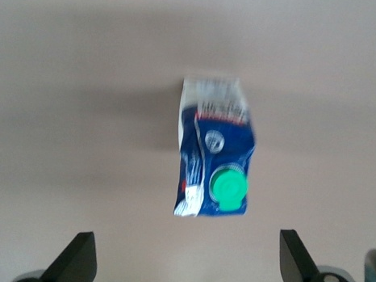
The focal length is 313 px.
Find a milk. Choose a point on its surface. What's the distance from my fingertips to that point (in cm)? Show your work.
Where the fingertips would meet: at (188, 235), depth: about 16.4 cm
Milk: at (215, 161), depth: about 25.2 cm
Ahead = object depth - fingertip depth = 25.2 - 16.4 = 8.8 cm
Right of the fingertips: about 1.6 cm
Down from the fingertips: about -2.8 cm
Total distance = sqrt(ahead^2 + right^2 + down^2) = sqrt(8.8^2 + 1.6^2 + (-2.8)^2) = 9.4 cm
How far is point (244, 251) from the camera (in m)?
0.544
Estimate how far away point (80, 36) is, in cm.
39.4
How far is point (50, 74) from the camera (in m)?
0.411
